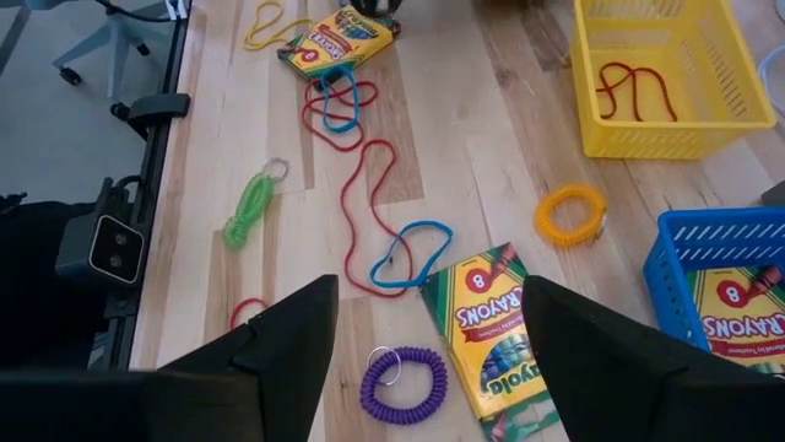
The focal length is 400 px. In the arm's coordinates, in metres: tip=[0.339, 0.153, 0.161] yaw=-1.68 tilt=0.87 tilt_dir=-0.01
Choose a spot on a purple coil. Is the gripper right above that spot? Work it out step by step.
Purple coil: pixel (390, 415)
Where the gripper would land: (438, 378)
Offset right in the image: about -0.031 m
Offset up in the image: about -0.021 m
Image right, in the arm's axes = (cos(yaw), sin(yaw)) = (cos(-1.68), sin(-1.68)) = (-0.109, -0.994)
Image up, in the arm's axes = (-sin(yaw), cos(yaw)) = (0.994, -0.109)
Move = offset right * image right + offset up * image up = -0.031 * (-0.109, -0.994) + (-0.021) * (0.994, -0.109) = (-0.017, 0.033) m
New position = tip + move = (0.339, 0.153) + (-0.017, 0.033) = (0.322, 0.186) m
Length of the move = sqrt((-0.017)^2 + 0.033^2) = 0.037 m
Lined up (within 0.02 m)? 0.037 >= 0.02, so no
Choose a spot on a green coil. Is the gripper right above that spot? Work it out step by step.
Green coil: pixel (260, 189)
Where the gripper would land: (438, 378)
Offset right in the image: about -0.142 m
Offset up in the image: about 0.151 m
Image right, in the arm's axes = (cos(yaw), sin(yaw)) = (cos(-1.68), sin(-1.68)) = (-0.109, -0.994)
Image up, in the arm's axes = (-sin(yaw), cos(yaw)) = (0.994, -0.109)
Move = offset right * image right + offset up * image up = -0.142 * (-0.109, -0.994) + 0.151 * (0.994, -0.109) = (0.166, 0.125) m
New position = tip + move = (0.339, 0.153) + (0.166, 0.125) = (0.505, 0.278) m
Length of the move = sqrt(0.166^2 + 0.125^2) = 0.208 m
Lined up (within 0.02 m)? 0.208 >= 0.02, so no
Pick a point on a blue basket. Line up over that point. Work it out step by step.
Blue basket: pixel (715, 238)
Where the gripper would land: (438, 378)
Offset right in the image: about 0.179 m
Offset up in the image: about 0.075 m
Image right, in the arm's axes = (cos(yaw), sin(yaw)) = (cos(-1.68), sin(-1.68)) = (-0.109, -0.994)
Image up, in the arm's axes = (-sin(yaw), cos(yaw)) = (0.994, -0.109)
Move = offset right * image right + offset up * image up = 0.179 * (-0.109, -0.994) + 0.075 * (0.994, -0.109) = (0.055, -0.186) m
New position = tip + move = (0.339, 0.153) + (0.055, -0.186) = (0.394, -0.033) m
Length of the move = sqrt(0.055^2 + (-0.186)^2) = 0.194 m
Lined up before the move (within 0.02 m)? 0.194 >= 0.02, so no
